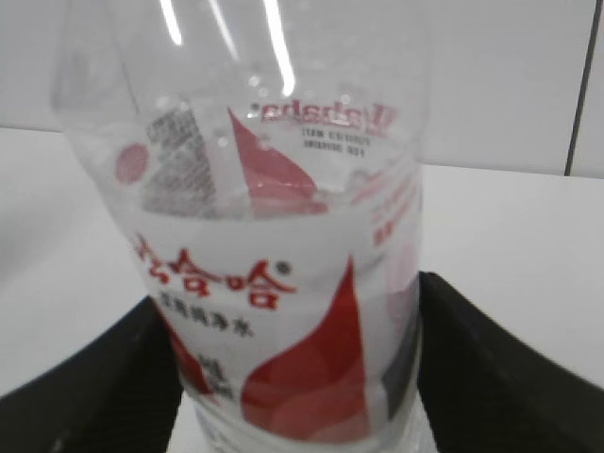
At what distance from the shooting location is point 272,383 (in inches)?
3.24

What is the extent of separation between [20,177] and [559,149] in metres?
0.480

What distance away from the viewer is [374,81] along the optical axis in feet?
1.164

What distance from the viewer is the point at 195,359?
0.287 ft

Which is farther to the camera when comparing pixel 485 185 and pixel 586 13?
pixel 485 185

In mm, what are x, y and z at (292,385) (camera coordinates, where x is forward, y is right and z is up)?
(83, -2, -31)

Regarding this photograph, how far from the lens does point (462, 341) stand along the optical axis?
86 millimetres

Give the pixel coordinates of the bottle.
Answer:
(274,283)

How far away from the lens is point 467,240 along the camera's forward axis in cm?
29.0

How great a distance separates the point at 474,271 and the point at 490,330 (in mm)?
188

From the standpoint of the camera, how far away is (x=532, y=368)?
7.6 centimetres

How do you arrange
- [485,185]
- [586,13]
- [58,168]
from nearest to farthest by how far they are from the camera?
[586,13], [485,185], [58,168]

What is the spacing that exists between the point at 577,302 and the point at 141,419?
227 millimetres

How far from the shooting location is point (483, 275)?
0.263 m

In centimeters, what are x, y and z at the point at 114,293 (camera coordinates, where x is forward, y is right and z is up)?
(29.2, -11.9, -5.3)

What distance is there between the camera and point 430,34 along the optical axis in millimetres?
324

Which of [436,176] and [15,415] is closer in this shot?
[15,415]

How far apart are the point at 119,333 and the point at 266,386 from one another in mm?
30
